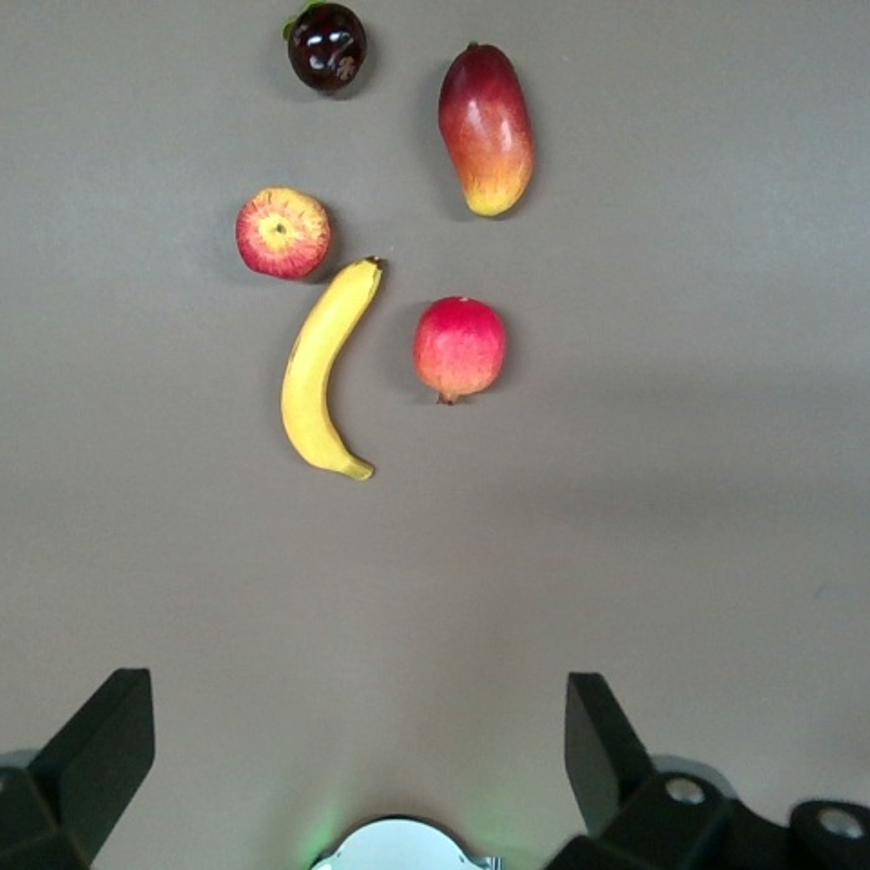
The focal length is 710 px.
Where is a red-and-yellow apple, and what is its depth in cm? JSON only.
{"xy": [281, 225], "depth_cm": 53.8}
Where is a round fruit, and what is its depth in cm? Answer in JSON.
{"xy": [327, 35], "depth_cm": 51.9}
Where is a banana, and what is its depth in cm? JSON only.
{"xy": [350, 290], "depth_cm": 57.5}
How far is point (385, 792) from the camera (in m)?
0.719
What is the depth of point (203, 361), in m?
0.631
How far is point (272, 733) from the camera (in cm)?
71.1
